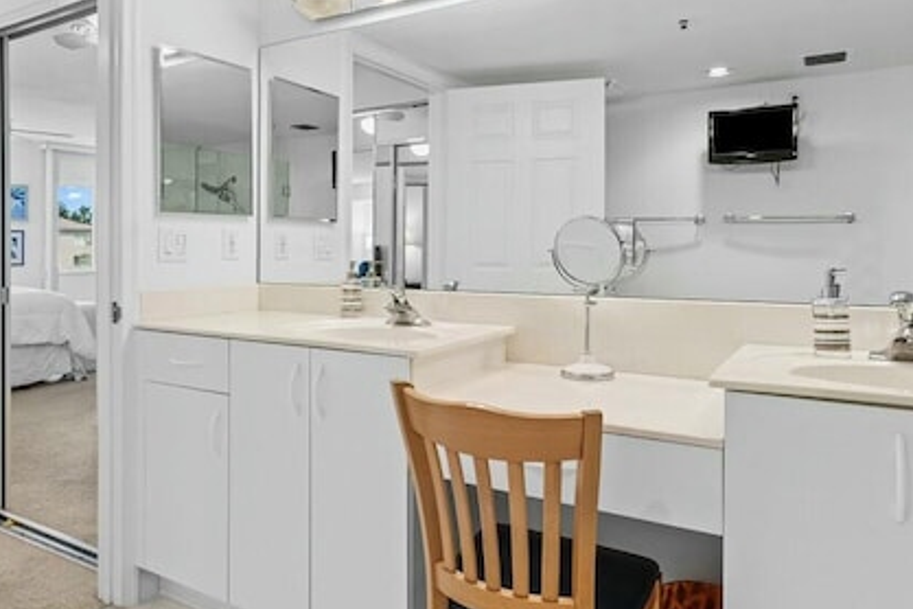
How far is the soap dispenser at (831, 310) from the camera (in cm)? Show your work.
Endpoints: (830, 267), (832, 353)
Real span ≈ 20.0 cm
Span in the image = √((832 - 830)² + (353 - 267)²) = 86 px
Focal length ≈ 700 px
Depth = focal length · real span / span in the image = 700 · 20.0 / 86 = 162.8 cm
